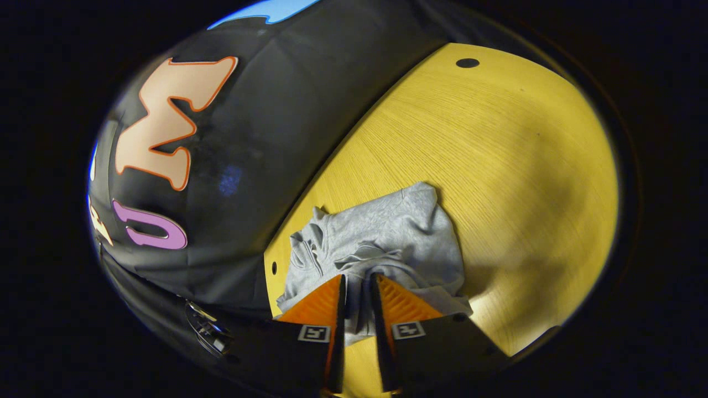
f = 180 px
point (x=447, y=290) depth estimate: 13.0 cm
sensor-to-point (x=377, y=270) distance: 13.5 cm
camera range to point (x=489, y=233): 15.1 cm
